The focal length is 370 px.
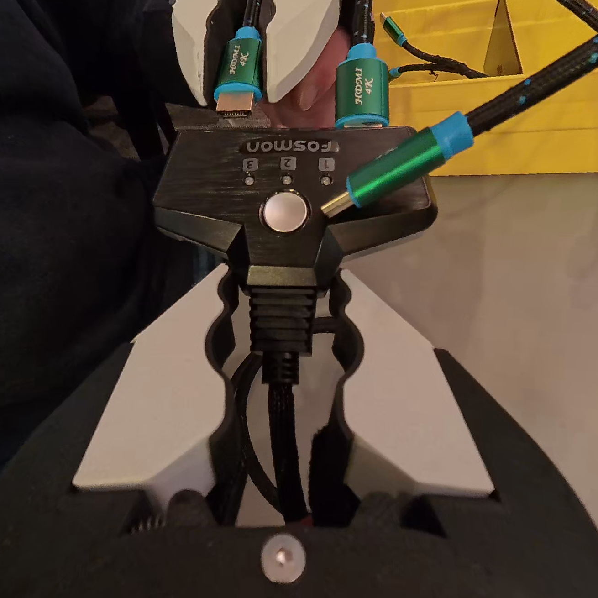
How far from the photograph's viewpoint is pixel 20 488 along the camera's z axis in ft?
0.192

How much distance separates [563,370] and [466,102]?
223 millimetres

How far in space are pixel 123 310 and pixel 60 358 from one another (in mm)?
63

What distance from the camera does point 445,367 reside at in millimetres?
89

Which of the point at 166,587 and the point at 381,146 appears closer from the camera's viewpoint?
the point at 166,587

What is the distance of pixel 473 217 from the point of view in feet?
1.164

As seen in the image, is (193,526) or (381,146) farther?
(381,146)

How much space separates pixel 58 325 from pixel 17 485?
24.2 centimetres

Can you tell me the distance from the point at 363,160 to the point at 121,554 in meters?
0.120

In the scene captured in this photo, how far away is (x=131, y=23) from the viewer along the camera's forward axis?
34.4cm

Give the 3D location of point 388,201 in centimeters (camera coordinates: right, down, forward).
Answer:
(2.9, -3.2, 12.3)

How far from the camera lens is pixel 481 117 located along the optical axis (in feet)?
0.321

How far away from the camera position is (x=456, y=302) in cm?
30.7

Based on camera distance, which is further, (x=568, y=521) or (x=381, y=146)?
(x=381, y=146)

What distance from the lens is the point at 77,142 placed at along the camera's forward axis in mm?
300

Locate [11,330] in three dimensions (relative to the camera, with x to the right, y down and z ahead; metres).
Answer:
(-0.191, 0.021, 0.235)

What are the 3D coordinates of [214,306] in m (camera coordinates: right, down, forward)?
(-0.025, 0.002, 0.106)

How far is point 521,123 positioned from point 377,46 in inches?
9.09

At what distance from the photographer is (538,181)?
14.47 inches

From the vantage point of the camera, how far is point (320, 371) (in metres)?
0.290

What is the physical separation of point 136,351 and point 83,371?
245mm
